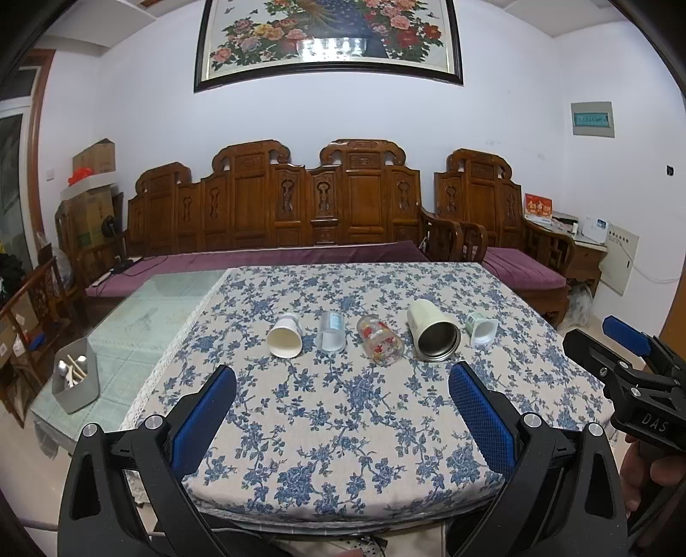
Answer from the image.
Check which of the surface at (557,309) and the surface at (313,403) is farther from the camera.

the surface at (557,309)

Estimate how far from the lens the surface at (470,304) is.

688mm

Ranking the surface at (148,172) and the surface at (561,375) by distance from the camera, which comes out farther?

the surface at (148,172)

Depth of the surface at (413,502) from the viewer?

250mm

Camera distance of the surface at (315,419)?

375mm

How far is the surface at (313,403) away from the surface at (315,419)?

35mm

